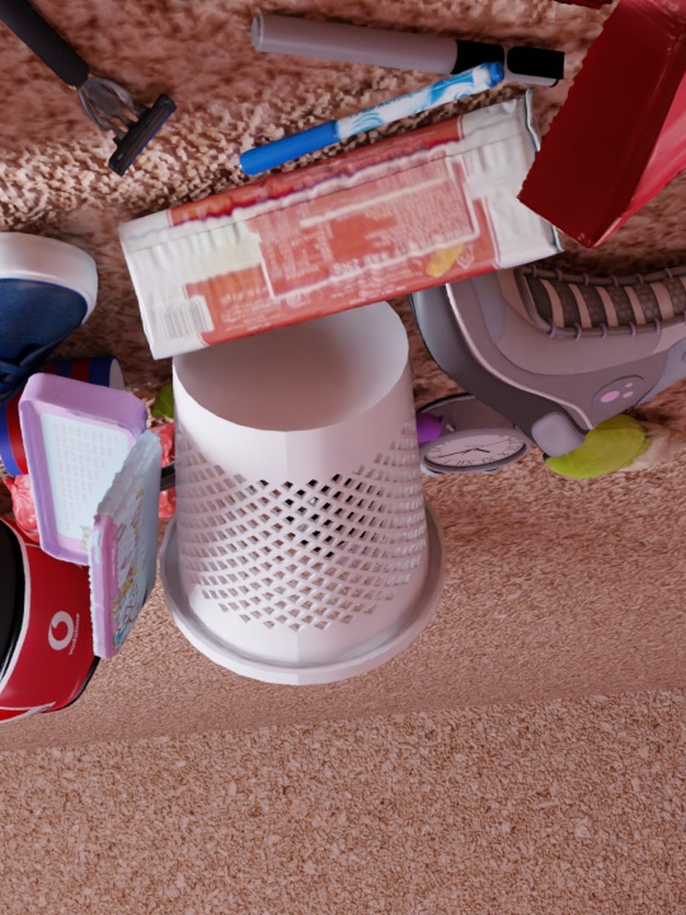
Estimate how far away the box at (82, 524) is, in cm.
72.7
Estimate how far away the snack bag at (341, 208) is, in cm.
59.0
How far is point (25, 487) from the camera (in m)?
0.874
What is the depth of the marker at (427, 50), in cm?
50.8
